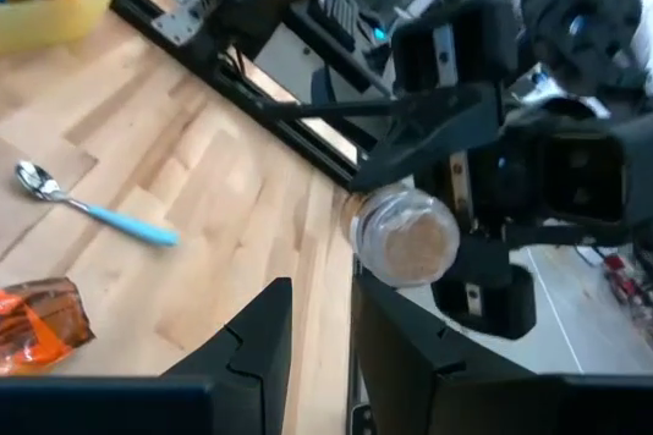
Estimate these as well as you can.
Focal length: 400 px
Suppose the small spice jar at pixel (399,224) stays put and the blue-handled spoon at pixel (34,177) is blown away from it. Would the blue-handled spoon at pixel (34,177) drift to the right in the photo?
No
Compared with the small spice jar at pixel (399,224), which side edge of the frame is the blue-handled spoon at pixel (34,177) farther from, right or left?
Right
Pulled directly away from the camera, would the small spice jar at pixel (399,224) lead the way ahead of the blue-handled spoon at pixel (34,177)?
No
